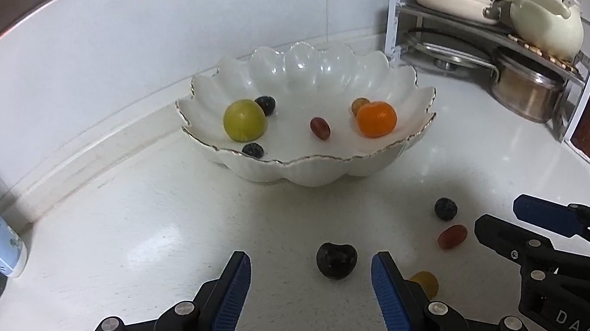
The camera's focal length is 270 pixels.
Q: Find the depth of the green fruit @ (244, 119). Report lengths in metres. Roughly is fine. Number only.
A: 0.28
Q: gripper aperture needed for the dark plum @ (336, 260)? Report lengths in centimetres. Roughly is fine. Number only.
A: 3
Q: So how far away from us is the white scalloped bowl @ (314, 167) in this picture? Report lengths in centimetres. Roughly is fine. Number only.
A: 19
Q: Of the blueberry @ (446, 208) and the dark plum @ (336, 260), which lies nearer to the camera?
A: dark plum
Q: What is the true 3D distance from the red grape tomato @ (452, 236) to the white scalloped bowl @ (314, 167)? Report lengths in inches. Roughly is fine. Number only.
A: 5
